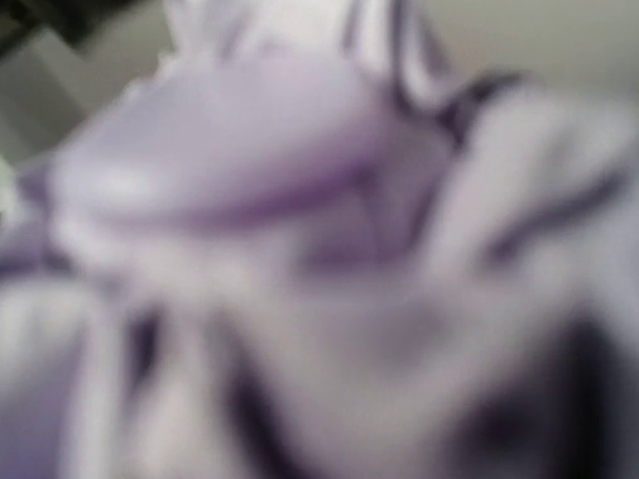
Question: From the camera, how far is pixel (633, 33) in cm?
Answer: About 68.7 centimeters

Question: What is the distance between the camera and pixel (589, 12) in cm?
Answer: About 66.4 centimeters

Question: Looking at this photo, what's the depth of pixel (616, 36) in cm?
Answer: About 68.6 centimeters

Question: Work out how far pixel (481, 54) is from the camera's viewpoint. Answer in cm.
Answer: About 67.8 centimeters

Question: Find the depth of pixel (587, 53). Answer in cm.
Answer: About 69.5 centimeters

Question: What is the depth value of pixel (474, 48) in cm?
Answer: About 67.3 centimeters

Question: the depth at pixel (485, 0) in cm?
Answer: About 64.1 centimeters

